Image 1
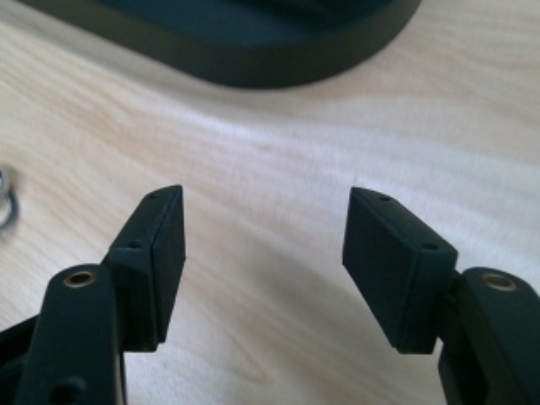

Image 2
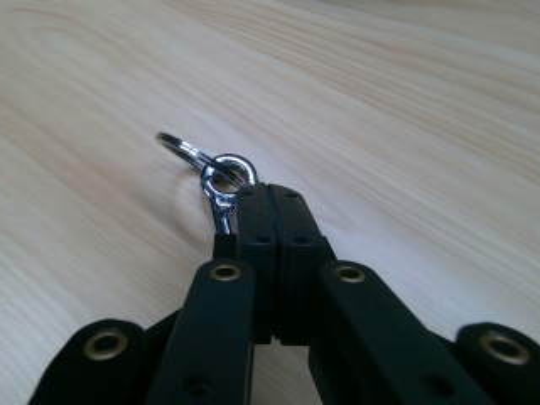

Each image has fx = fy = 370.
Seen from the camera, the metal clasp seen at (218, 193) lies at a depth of 103 millimeters.
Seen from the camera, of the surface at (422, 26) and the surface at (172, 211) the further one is the surface at (422, 26).
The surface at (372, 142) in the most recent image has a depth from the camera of 135 millimeters.
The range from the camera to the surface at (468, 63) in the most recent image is 157 millimeters.
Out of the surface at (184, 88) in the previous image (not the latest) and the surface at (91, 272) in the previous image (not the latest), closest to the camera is the surface at (91, 272) in the previous image (not the latest).
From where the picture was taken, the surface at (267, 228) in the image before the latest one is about 146 millimeters away.
